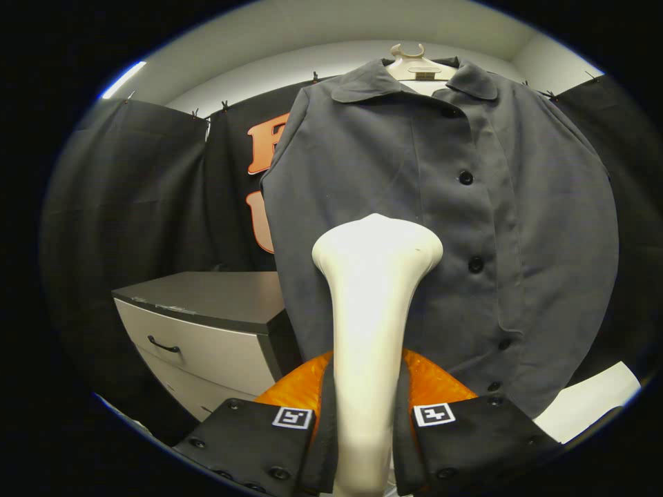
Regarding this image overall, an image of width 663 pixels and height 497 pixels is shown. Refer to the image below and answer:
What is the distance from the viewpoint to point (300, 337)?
213mm

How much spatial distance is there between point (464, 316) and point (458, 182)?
0.497ft

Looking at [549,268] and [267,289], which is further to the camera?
[267,289]

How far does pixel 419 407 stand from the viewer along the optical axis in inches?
2.33

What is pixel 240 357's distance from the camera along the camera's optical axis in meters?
0.251

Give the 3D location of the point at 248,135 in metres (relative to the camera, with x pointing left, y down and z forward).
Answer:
(0.451, -0.662, 0.974)

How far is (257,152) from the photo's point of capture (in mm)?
953

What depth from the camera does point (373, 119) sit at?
0.216m

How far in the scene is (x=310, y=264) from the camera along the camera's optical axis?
8.67 inches

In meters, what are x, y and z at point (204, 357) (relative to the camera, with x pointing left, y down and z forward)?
(0.211, 0.191, 0.279)

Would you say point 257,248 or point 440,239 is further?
point 257,248

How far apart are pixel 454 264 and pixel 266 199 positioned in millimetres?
205

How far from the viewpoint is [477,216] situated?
0.582 feet

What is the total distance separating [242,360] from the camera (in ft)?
0.824

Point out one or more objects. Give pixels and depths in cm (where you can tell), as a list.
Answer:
- grey buttoned shirt (469, 228): 18.2 cm
- hanger (416, 65)
- white garment steamer (369, 296): 11.8 cm

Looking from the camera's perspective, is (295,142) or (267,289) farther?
(267,289)

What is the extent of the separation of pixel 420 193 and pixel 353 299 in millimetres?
143

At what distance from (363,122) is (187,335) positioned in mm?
427
